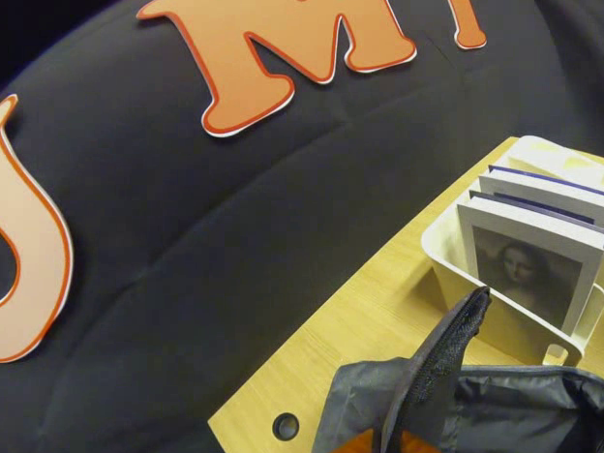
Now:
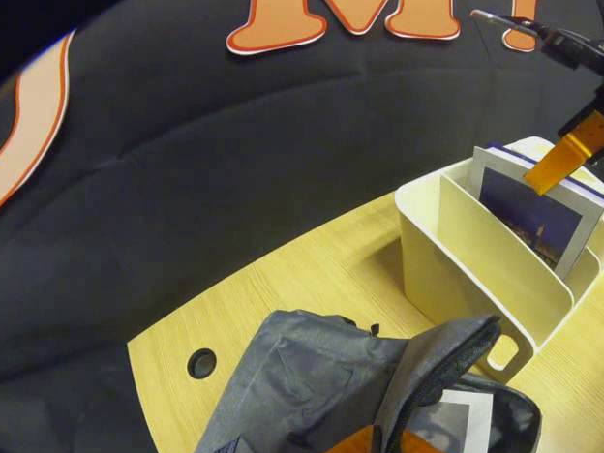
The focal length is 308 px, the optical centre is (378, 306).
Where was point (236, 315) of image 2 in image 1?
[304, 377]
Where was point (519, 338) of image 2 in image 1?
[563, 343]
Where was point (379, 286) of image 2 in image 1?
[427, 319]
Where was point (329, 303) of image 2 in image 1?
[386, 347]
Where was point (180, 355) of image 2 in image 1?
[262, 423]
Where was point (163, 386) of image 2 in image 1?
[254, 452]
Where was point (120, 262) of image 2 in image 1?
[181, 355]
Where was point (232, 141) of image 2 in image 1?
[250, 223]
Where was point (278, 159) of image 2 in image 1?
[298, 227]
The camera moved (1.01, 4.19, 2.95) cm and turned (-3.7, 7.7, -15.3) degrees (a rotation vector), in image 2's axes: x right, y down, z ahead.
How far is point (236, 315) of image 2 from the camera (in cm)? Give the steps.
In image 1: (304, 377)
Lens distortion: too large to triangulate
Depth by eye ≈ 47.9 cm
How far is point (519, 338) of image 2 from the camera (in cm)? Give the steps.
In image 1: (563, 343)
Lens distortion: too large to triangulate
Depth by eye ≈ 28.3 cm
